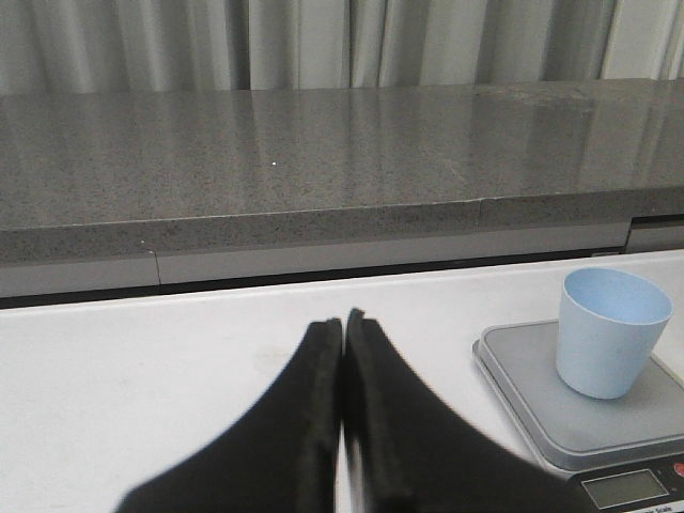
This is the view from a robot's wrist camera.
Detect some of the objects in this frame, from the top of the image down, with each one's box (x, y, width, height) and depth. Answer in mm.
1. light blue cup: [556, 268, 116, 131]; 361 mm
2. gray digital scale: [473, 321, 211, 192]; 372 mm

